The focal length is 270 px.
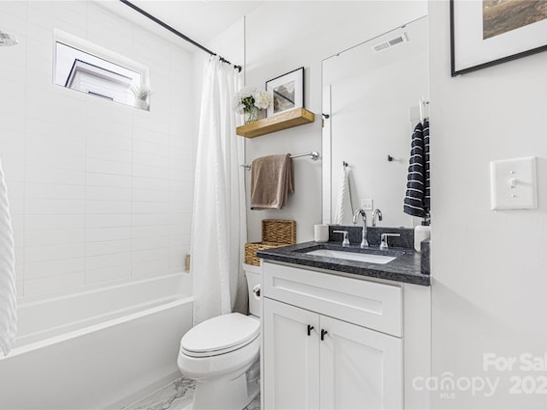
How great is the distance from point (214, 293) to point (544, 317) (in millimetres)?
1718

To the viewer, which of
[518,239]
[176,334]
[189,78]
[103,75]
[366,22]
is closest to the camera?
[518,239]

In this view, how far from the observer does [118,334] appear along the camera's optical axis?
4.91 feet

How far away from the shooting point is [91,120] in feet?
6.68

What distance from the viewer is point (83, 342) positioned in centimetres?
136

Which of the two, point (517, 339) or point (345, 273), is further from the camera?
point (345, 273)

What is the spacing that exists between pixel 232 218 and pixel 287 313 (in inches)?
42.5

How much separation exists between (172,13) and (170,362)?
256 cm

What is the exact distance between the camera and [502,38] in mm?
654

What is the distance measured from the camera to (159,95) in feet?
7.99

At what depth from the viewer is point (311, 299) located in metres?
1.02

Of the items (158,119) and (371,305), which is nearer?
(371,305)

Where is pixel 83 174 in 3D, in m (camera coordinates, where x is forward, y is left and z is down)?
(1.99, 1.41, -0.23)

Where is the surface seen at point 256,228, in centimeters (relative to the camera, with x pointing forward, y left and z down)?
(211, 14, 18)

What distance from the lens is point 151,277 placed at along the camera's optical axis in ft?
7.67

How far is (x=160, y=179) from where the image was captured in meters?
2.44

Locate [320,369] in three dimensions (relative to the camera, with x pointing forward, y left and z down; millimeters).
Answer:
(987, -175, 606)

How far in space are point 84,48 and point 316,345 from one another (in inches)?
102

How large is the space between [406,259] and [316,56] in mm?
1358

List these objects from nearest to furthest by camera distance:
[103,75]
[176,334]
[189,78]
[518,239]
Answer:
1. [518,239]
2. [176,334]
3. [103,75]
4. [189,78]

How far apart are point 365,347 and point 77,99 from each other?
7.90 ft

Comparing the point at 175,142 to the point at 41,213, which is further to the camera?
the point at 175,142

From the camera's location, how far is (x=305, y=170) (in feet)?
5.83
